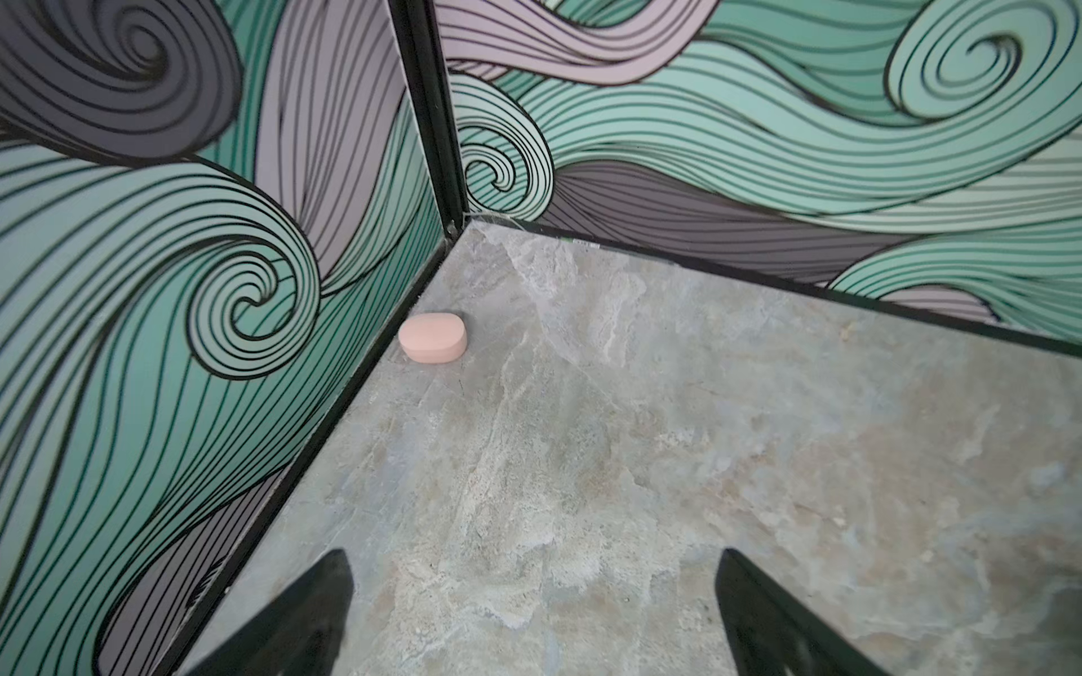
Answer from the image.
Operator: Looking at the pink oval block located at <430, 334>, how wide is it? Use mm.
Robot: 60 millimetres
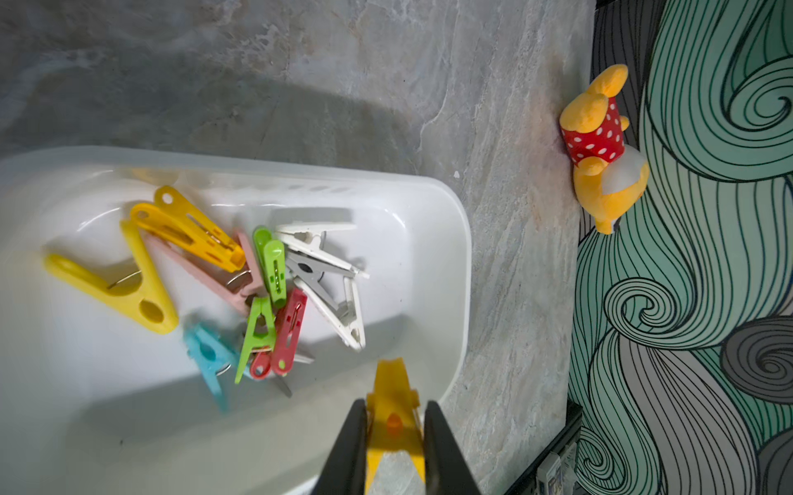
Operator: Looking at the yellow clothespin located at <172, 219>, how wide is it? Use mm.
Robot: 22 millimetres
